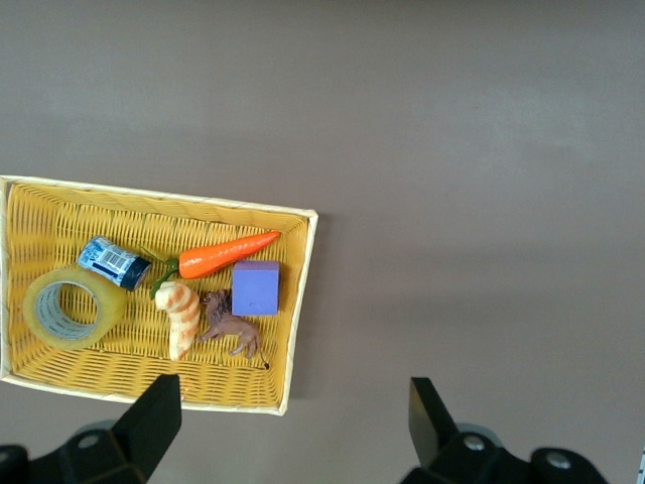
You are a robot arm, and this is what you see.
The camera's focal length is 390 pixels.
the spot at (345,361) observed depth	61.0 cm.
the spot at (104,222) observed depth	54.2 cm.
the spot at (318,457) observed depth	64.0 cm.
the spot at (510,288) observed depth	60.5 cm.
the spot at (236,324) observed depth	55.3 cm.
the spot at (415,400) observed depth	13.7 cm.
